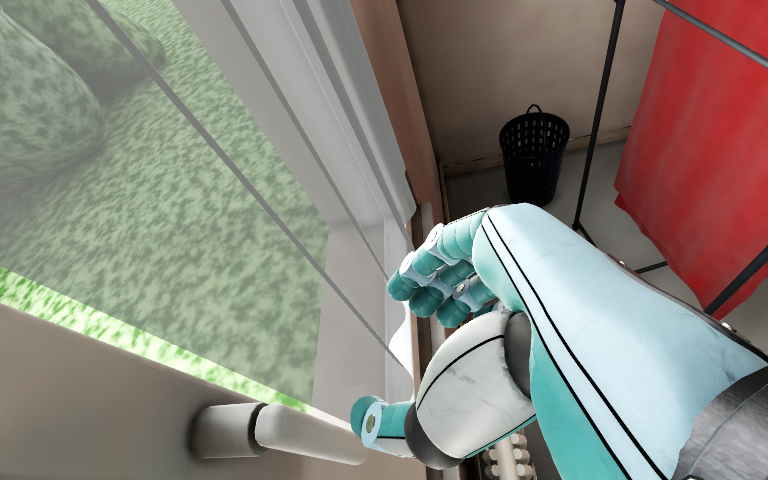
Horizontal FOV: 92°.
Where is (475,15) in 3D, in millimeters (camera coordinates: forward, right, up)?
(1583, 393, 963)

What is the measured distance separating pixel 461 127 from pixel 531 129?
367mm

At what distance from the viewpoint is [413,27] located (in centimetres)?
162.2

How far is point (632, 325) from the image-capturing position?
7.1 cm

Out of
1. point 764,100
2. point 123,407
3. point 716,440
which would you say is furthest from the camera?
point 764,100

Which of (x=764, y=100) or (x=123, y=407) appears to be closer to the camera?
(x=123, y=407)

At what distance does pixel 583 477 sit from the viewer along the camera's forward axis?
69mm

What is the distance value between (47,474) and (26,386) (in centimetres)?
3.3

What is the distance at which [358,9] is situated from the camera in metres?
0.734

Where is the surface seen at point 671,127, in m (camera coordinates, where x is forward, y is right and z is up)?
(1.169, 0.911, 0.356)

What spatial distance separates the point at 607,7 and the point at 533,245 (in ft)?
6.478

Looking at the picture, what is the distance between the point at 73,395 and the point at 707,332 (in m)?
0.203

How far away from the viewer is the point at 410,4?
1547 mm

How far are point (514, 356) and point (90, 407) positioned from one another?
0.168 meters

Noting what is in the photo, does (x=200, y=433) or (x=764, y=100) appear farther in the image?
(x=764, y=100)

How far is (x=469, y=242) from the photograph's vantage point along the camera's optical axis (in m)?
0.152

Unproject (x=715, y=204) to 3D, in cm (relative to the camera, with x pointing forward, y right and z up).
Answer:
(109.9, 98.7, 10.6)

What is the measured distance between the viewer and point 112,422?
0.158m

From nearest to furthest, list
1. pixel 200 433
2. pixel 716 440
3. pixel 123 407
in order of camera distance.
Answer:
pixel 716 440 < pixel 123 407 < pixel 200 433

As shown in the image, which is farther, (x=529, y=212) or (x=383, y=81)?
(x=383, y=81)

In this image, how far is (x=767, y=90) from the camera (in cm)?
84.4

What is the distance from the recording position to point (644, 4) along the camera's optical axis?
1552 millimetres

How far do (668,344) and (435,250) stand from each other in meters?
0.116
